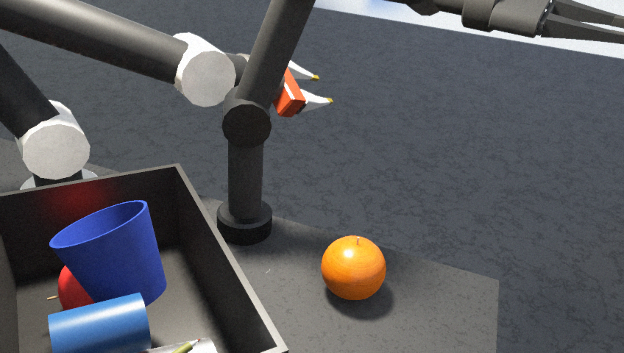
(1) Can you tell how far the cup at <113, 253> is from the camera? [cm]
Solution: 42 cm
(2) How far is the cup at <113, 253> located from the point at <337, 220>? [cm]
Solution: 148 cm
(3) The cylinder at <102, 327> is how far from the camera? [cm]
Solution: 38 cm
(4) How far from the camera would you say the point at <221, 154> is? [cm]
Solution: 224 cm
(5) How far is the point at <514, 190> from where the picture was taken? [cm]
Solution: 218 cm
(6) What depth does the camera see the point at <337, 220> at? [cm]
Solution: 187 cm
